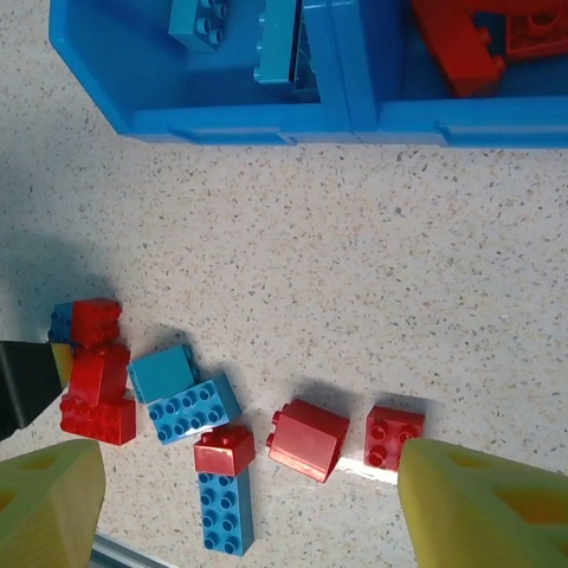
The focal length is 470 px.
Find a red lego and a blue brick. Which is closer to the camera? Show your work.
Red lego: at (305, 443), depth ≈ 28.1 cm
Blue brick: at (208, 405), depth ≈ 32.3 cm
Comparison: 28.1 < 32.3
Closer to the camera: red lego
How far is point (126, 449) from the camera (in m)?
0.385
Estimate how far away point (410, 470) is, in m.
0.088
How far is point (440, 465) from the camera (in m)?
0.076
